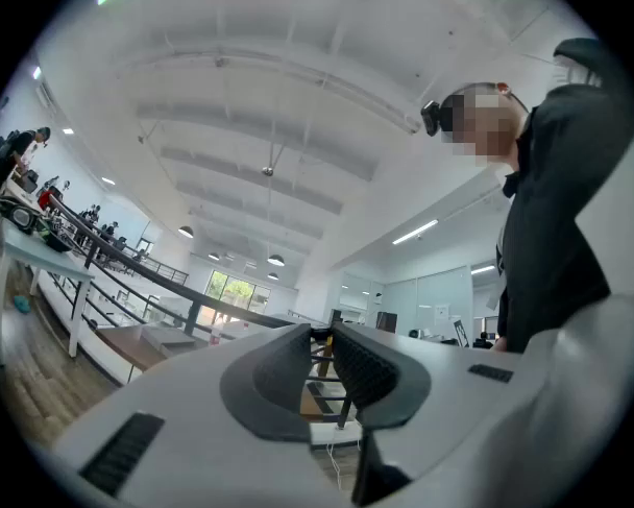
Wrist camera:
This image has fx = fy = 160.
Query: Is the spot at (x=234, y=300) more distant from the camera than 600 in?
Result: no
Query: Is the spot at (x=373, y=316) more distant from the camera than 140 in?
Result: yes
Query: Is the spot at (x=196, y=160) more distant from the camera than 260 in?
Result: no
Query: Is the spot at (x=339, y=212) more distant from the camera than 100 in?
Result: yes
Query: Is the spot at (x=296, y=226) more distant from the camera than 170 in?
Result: yes
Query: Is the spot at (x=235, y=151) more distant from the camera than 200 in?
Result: no
